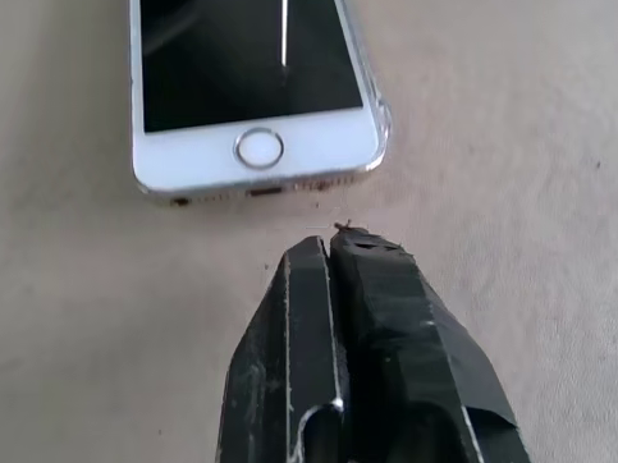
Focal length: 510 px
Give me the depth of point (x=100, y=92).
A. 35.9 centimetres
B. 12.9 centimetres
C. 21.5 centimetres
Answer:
B
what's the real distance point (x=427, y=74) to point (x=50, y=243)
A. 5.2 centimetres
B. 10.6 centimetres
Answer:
B
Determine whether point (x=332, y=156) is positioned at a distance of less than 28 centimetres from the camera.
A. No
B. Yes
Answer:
B
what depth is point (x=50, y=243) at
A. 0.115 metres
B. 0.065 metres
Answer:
A
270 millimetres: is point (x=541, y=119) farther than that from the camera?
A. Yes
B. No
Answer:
B
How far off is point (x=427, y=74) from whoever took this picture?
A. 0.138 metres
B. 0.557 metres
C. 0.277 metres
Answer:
A
